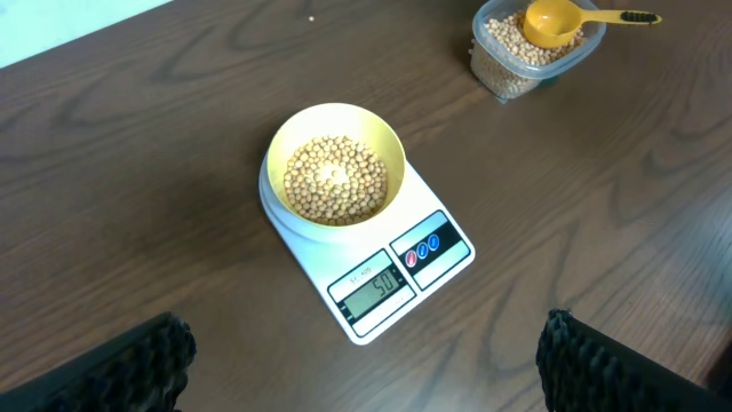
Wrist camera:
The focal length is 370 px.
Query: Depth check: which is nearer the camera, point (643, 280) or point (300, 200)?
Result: Point (300, 200).
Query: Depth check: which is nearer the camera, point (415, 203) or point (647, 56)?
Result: Point (415, 203).
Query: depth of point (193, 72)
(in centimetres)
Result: Approximately 43.8 cm.
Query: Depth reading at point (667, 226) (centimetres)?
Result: Approximately 43.3 cm.
